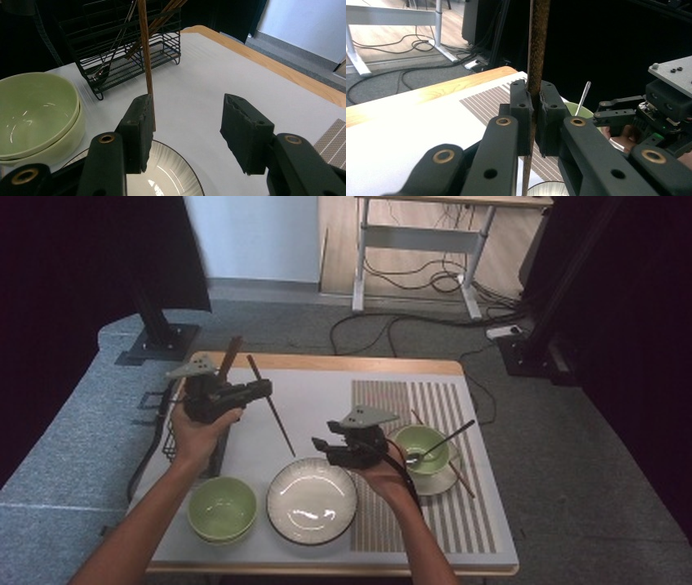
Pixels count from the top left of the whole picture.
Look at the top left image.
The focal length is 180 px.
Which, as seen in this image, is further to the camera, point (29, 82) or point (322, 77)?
point (322, 77)

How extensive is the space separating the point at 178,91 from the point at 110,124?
142mm

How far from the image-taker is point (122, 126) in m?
0.07

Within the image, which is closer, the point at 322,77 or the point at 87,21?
the point at 87,21

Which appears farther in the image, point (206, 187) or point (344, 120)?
point (344, 120)

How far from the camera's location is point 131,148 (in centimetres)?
7.6

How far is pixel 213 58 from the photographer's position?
17.27 inches

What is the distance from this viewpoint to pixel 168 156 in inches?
8.83

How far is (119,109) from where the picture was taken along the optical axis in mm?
326

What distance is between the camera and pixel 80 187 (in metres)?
0.05

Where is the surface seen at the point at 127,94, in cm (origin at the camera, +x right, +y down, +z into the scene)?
(-8.8, -0.6, 35.2)

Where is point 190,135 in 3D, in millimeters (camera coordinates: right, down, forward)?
(29, 61, 282)

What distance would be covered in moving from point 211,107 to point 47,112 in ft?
0.89

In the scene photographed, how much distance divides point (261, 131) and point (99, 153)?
6.0 cm

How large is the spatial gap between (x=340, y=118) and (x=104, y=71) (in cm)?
42.3

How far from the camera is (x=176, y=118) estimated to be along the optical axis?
0.31 metres

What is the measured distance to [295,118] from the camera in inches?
11.96
